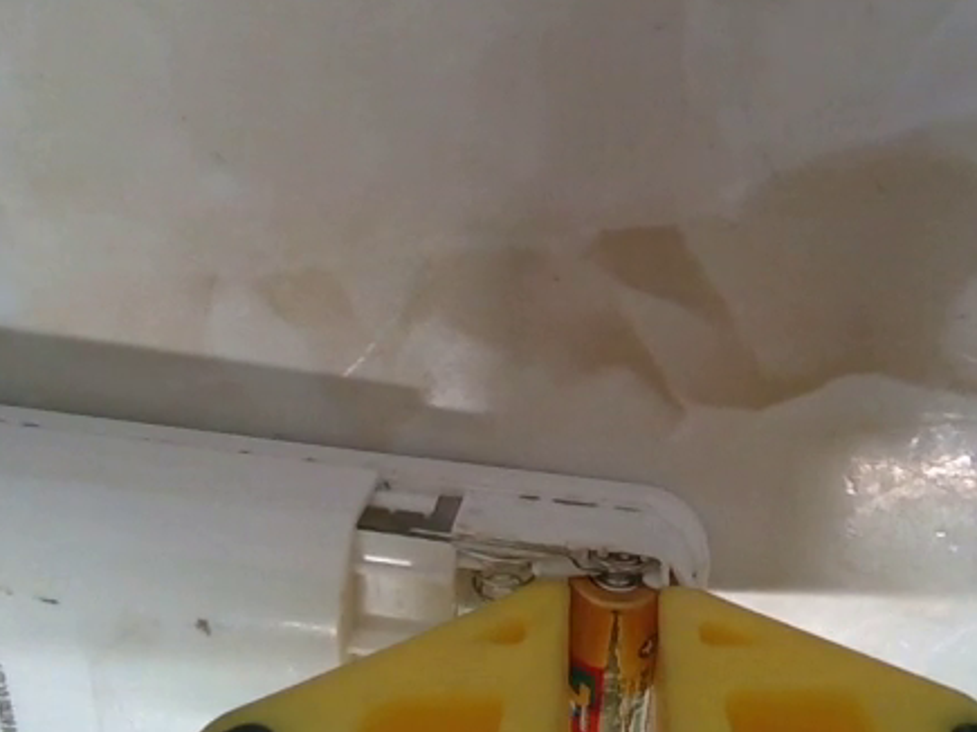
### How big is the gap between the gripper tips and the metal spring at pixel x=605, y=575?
It measures 0.7 centimeters.

